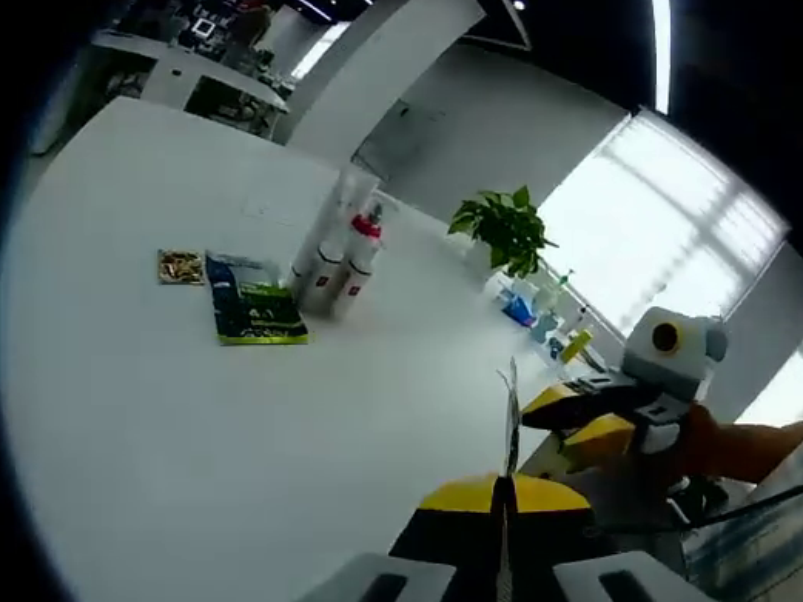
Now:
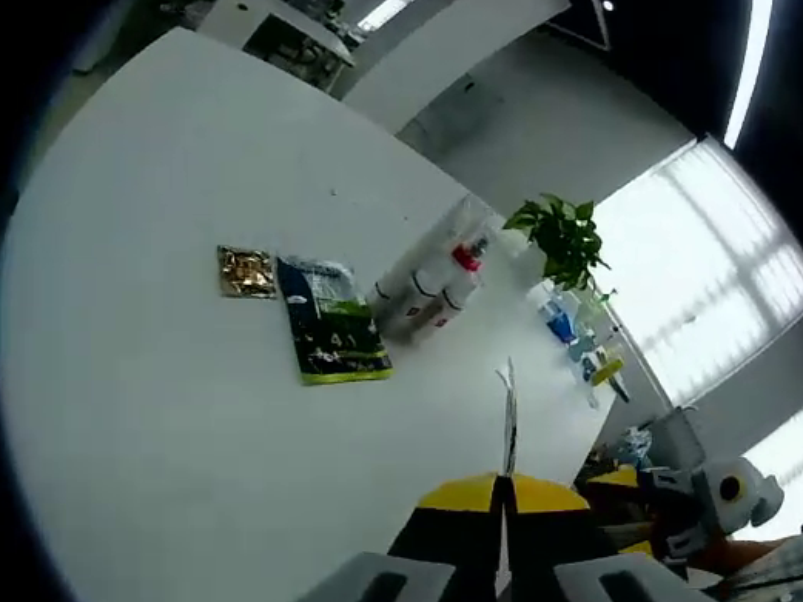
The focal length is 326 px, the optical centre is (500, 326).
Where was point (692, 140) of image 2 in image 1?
[627, 116]
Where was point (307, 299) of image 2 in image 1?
[230, 284]
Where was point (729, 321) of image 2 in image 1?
[700, 280]
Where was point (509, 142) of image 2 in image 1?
[450, 157]
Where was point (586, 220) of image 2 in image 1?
[525, 206]
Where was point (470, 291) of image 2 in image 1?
[373, 254]
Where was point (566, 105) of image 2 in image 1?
[498, 110]
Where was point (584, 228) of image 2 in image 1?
[524, 213]
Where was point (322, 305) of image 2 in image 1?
[244, 288]
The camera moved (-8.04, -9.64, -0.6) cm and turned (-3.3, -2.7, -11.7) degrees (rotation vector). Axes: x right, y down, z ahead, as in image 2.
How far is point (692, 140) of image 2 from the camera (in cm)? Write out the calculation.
Same point in image 1: (627, 116)
Lens distortion: too large to triangulate
Estimated depth ≈ 211.5 cm
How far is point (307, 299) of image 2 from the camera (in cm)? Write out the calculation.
Same point in image 1: (230, 284)
Lens distortion: too large to triangulate
Estimated depth ≈ 28.9 cm
